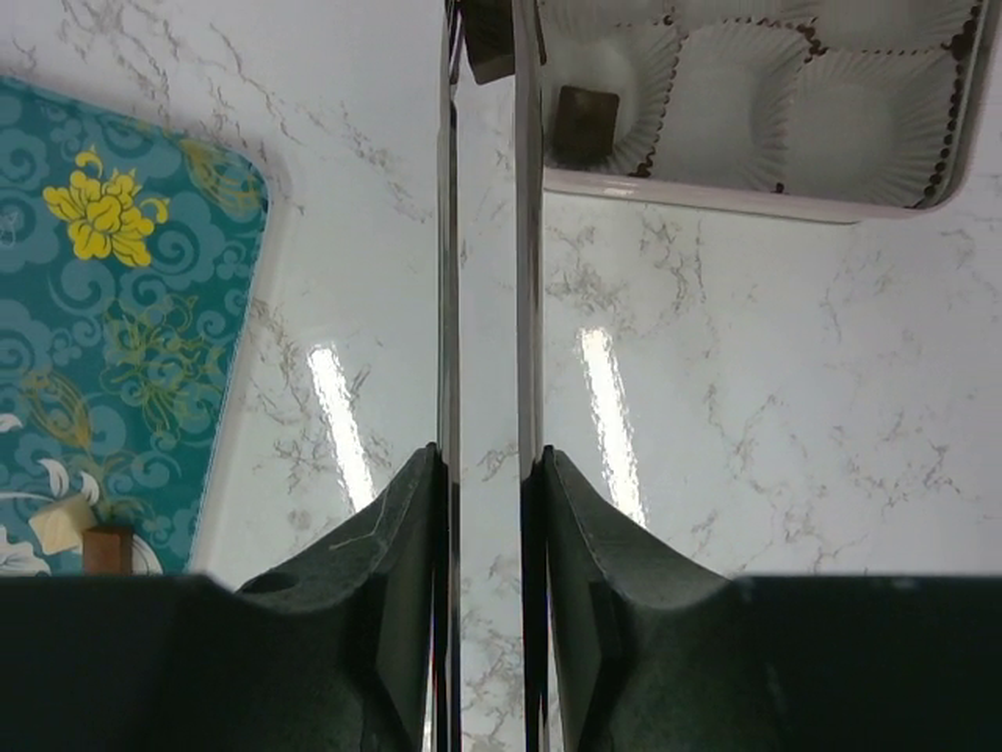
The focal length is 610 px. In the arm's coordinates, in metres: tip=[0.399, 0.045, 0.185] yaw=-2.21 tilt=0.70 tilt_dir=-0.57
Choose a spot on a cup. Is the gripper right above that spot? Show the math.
Cup: pixel (725, 118)
Where the gripper would land: (512, 363)
Error right in the picture ≈ 0.101 m
Error up in the picture ≈ 0.117 m
Picture right, in the arm's axes = (cos(yaw), sin(yaw)) = (cos(-2.21), sin(-2.21)) = (-0.597, -0.803)
Picture up, in the arm's axes = (-sin(yaw), cos(yaw)) = (0.803, -0.597)
Move = error right · picture right + error up · picture up = 0.101 · (-0.597, -0.803) + 0.117 · (0.803, -0.597) = (0.034, -0.151) m
Target = tip + move = (0.399, 0.045) + (0.034, -0.151) = (0.433, -0.106) m
Length of the move = √(0.034² + (-0.151)²) = 0.155 m
Lined up (within 0.02 m)? 0.155 ≥ 0.02, so no
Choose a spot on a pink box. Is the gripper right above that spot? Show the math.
Pink box: pixel (752, 198)
Where the gripper would land: (512, 363)
Error right in the picture ≈ 0.098 m
Error up in the picture ≈ 0.076 m
Picture right, in the arm's axes = (cos(yaw), sin(yaw)) = (cos(-2.21), sin(-2.21)) = (-0.597, -0.803)
Picture up, in the arm's axes = (-sin(yaw), cos(yaw)) = (0.803, -0.597)
Move = error right · picture right + error up · picture up = 0.098 · (-0.597, -0.803) + 0.076 · (0.803, -0.597) = (0.003, -0.124) m
Target = tip + move = (0.399, 0.045) + (0.003, -0.124) = (0.402, -0.079) m
Length of the move = √(0.003² + (-0.124)²) = 0.124 m
Lined up (within 0.02 m)? 0.124 ≥ 0.02, so no
